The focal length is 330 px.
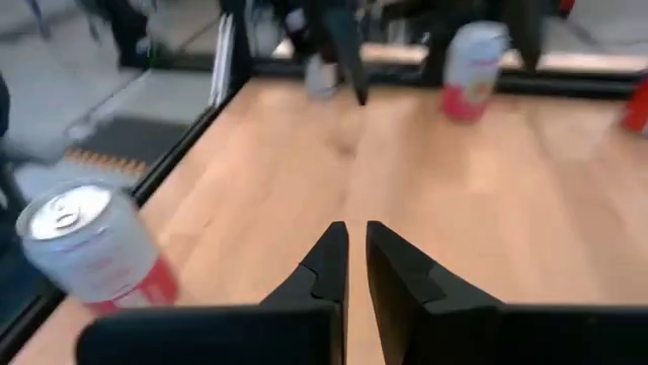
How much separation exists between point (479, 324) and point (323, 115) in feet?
1.621

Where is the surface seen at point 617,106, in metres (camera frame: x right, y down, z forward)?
(0.448, -0.113, 0.497)

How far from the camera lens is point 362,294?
0.956 feet

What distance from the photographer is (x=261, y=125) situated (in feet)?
1.662

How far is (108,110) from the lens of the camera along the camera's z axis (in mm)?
2275

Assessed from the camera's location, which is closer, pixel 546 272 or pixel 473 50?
pixel 546 272

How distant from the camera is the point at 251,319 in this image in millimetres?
35

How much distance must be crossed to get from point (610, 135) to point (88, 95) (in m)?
3.010

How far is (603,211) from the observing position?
1.140 ft

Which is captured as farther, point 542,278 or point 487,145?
point 487,145

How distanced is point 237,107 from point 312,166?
0.208 m

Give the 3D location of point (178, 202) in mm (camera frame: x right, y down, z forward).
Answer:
(-171, 25, 389)

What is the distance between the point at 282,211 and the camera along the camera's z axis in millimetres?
370

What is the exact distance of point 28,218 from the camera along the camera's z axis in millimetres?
210

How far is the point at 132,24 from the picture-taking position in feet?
2.082

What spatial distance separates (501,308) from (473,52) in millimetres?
458

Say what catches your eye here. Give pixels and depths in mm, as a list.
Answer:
- near-middle can [90, 248]: 208 mm

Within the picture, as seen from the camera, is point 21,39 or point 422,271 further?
point 21,39
